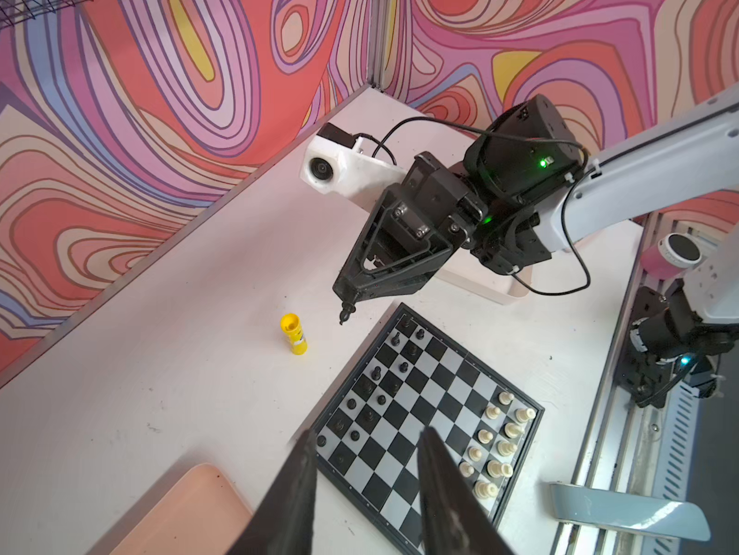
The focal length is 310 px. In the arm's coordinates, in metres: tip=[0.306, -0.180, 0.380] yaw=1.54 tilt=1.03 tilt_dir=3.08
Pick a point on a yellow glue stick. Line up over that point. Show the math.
Yellow glue stick: at (290, 322)
Where the gripper would land: (349, 475)
Gap right in the picture: about -0.083 m
Gap up in the picture: about 0.161 m
Picture right, in the arm's axes = (cos(yaw), sin(yaw)) = (cos(1.54), sin(1.54)) = (0.031, 1.000)
Picture up, in the arm's axes = (-sin(yaw), cos(yaw)) = (-1.000, 0.031)
Move = gap right * picture right + gap up * picture up = -0.083 * (0.031, 1.000) + 0.161 * (-1.000, 0.031) = (-0.164, -0.078) m
Goal = tip + move = (0.306, -0.180) + (-0.164, -0.078) = (0.142, -0.258) m
Distance to move = sqrt((-0.164)^2 + (-0.078)^2) = 0.182 m
Already lined up (within 0.02 m)? 0.182 >= 0.02, so no
